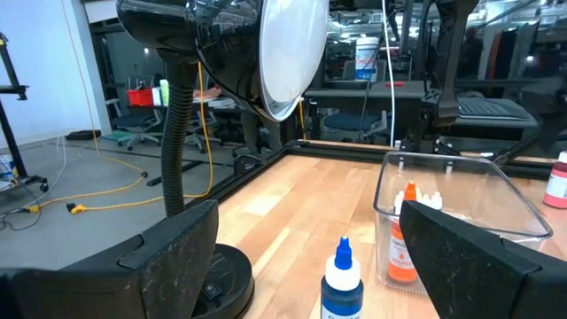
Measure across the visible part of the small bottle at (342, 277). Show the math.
Physical span: about 2.8 cm
Edge pixels: (322, 277), (360, 277)
Apparent span = 360 - 322 = 38 px
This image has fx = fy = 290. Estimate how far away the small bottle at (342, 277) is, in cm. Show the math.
Depth = focal length * physical span / apparent span = 290 * 2.8 / 38 = 21.4 cm
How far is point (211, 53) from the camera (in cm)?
19.6
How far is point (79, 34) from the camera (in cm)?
318.3
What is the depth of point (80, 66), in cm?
321.2
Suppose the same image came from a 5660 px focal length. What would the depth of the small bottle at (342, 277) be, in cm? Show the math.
Depth = focal length * physical span / apparent span = 5660 * 2.8 / 38 = 417.1 cm
